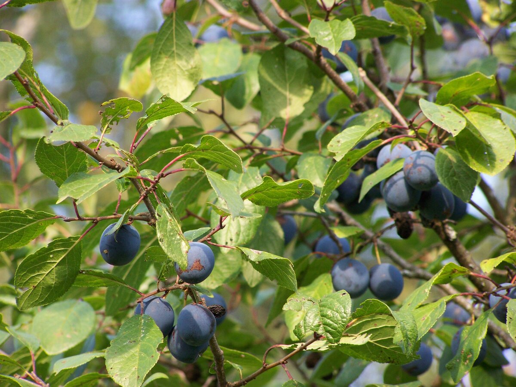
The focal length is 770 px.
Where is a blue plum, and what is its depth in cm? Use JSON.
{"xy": [119, 245], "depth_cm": 41.1}
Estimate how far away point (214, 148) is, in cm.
40.5
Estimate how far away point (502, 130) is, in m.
0.467
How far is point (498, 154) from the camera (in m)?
0.464
